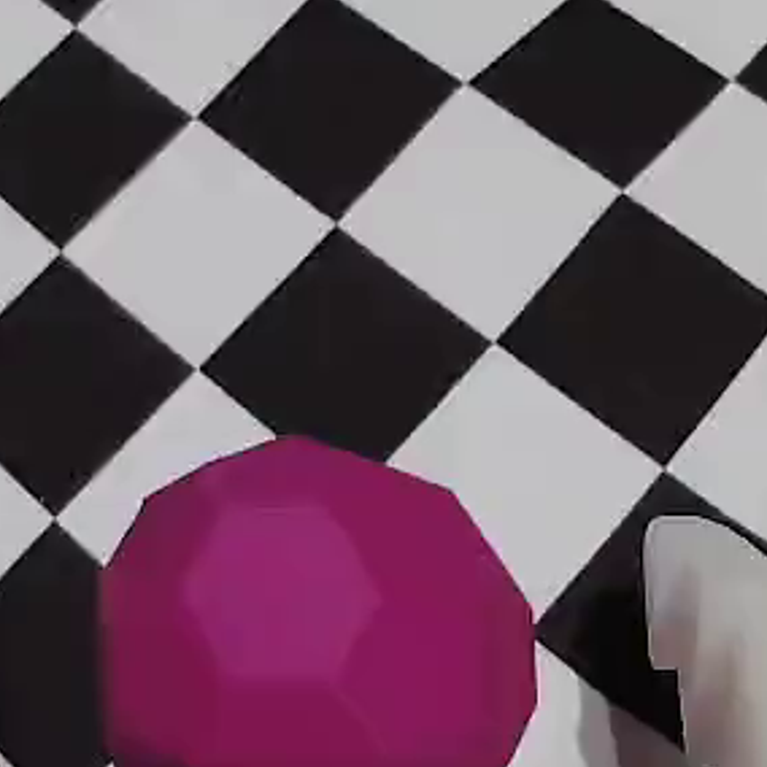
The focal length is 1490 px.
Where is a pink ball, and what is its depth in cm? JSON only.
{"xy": [322, 638], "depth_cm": 9.4}
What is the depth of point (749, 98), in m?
0.152
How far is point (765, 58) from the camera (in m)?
0.155
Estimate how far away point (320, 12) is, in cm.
15.7
